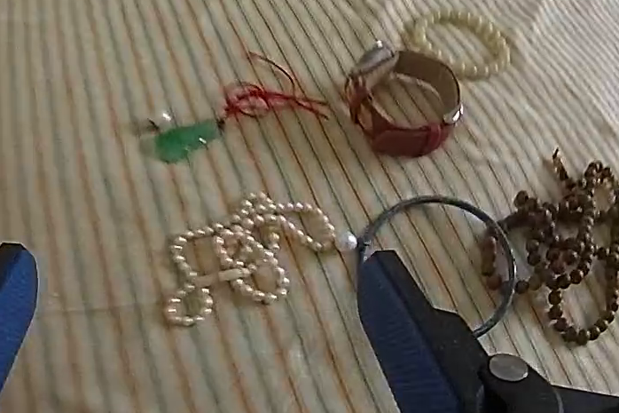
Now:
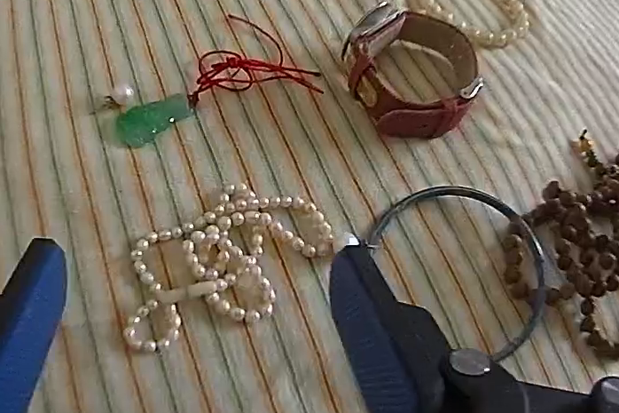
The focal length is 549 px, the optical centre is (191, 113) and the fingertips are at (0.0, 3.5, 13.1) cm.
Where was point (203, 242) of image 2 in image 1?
[230, 238]
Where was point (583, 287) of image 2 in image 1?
[548, 280]
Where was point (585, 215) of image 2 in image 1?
[551, 220]
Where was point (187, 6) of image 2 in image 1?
[213, 44]
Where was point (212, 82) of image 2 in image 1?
[235, 109]
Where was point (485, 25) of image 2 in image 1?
[471, 59]
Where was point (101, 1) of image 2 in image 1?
[139, 38]
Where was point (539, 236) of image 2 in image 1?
[512, 238]
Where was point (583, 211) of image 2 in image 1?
[549, 217]
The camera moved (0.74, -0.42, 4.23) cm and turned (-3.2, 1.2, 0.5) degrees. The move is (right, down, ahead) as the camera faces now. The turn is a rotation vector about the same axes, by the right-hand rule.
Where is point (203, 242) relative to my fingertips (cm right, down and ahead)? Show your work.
Same point in image 1: (230, 238)
Lens distortion: small
Without the rotation = (230, 238) rotated by (3.2, -1.2, -0.5) degrees = (219, 206)
Parallax in y = 206 - 242 = -36 px
Pixels from centre = 206 - 113 = 93 px
Depth = (focal length · move down - pixels from centre · move ahead) / parallax = (549 · (-0.42) - 93 · 4.23) / (-36) = (-230.58 - 393.39) / (-36) = -623.97 / (-36) = 17.3 cm
Right of the camera = (x - centre x) · depth / focal length = (203 - 191) · 17.3 / 549 = 0.4 cm
Down from the camera = (y - centre y) · depth / focal length = (242 - 113) · 17.3 / 549 = 4.1 cm
Offset = (right, down, depth) - fingertips = (0.4, 4.1, 17.3) - (0.0, 3.5, 13.1) = (0.4, 0.6, 4.2) cm
Would the fingertips close on that exact spot? no
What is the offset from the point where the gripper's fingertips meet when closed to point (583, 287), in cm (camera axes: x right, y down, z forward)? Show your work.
Same point in image 1: (548, 280)
Lens distortion: too large to triangulate
Depth by eye ≈ 15.5 cm
Right of the camera ≈ 14.3 cm
Down from the camera ≈ 6.3 cm
Offset = (right, down, depth) - fingertips = (14.3, 6.3, 15.5) - (0.0, 3.5, 13.1) = (14.3, 2.8, 2.4) cm
Would the fingertips close on that exact spot? no
